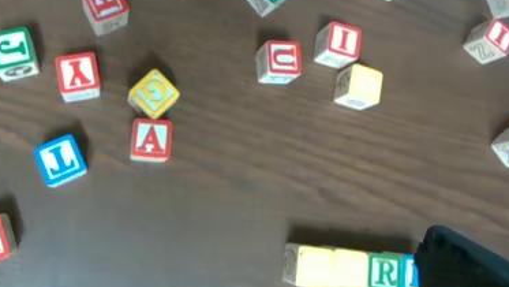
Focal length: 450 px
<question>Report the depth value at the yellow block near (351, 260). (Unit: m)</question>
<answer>approximately 0.355 m</answer>
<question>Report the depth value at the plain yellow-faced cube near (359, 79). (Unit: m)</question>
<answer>approximately 0.395 m</answer>
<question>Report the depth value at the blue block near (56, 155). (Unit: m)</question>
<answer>approximately 0.329 m</answer>
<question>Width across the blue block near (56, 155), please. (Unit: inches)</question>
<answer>approximately 1.2 in</answer>
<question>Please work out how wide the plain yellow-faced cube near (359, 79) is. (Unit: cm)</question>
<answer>approximately 4.0 cm</answer>
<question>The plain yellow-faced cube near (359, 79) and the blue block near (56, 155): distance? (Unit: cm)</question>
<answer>approximately 26.4 cm</answer>
